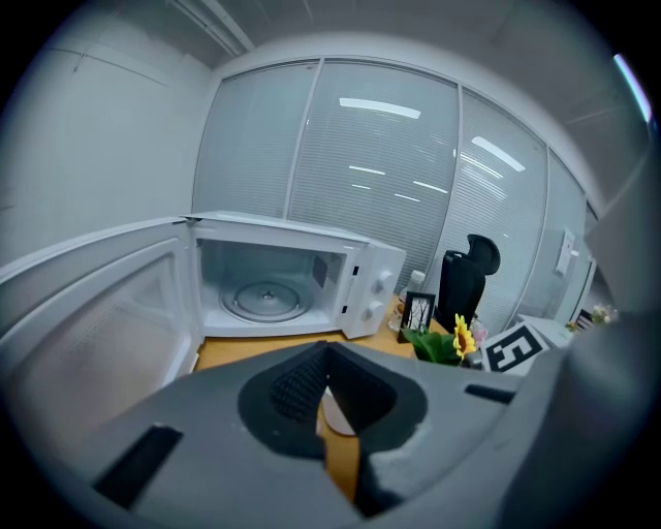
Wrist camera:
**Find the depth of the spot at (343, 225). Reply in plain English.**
Around 1.030 meters.

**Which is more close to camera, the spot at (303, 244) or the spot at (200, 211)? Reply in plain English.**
the spot at (303, 244)

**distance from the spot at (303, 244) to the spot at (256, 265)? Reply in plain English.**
Roughly 0.309 meters.

